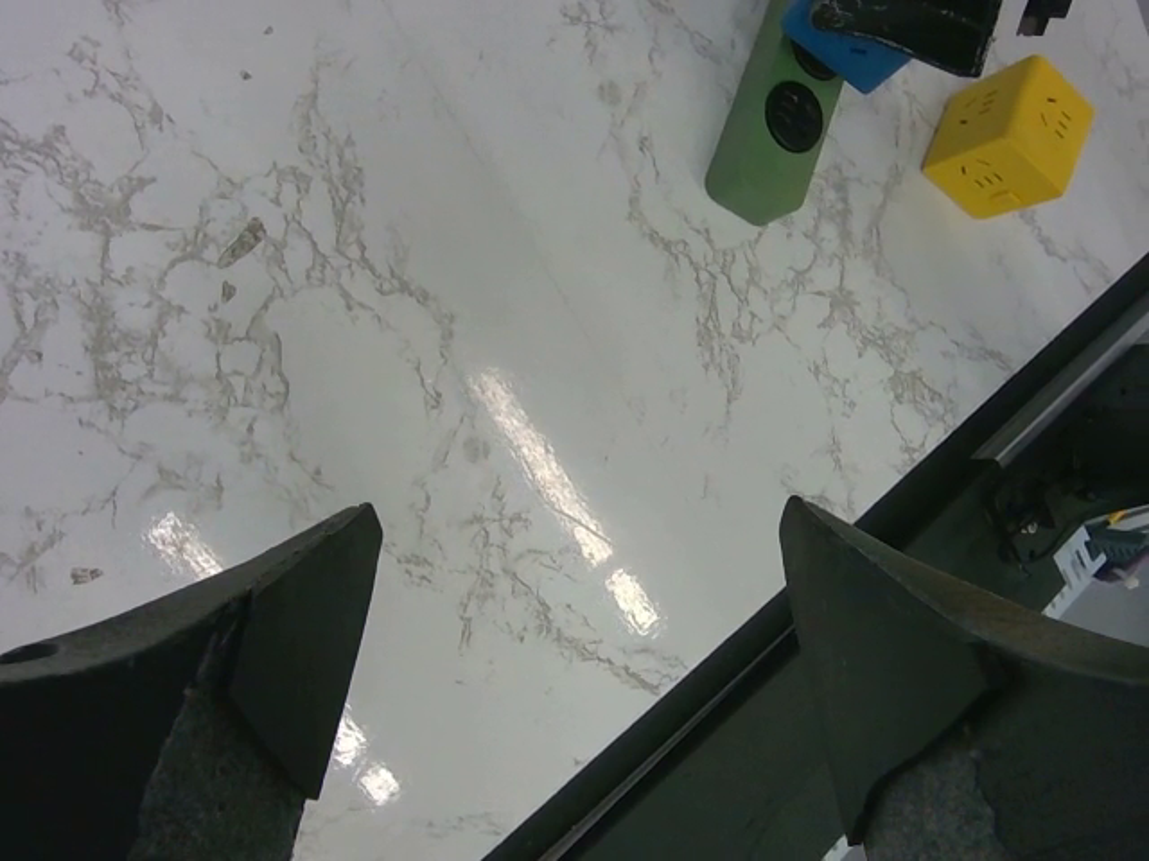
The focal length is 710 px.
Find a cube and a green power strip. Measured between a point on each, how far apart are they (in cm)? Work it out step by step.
Cube: at (1011, 133), depth ≈ 38.7 cm
Green power strip: at (772, 139), depth ≈ 36.2 cm
Gap in the image plane ≈ 14.1 cm
Depth gap = 38.7 - 36.2 = 2.5 cm
Total distance = √(gap in the image plane² + depth gap²) = √(14.1² + 2.5²) = 14.3 cm
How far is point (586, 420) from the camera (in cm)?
35.7
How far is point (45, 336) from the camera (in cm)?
27.2
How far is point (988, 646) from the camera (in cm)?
7.5
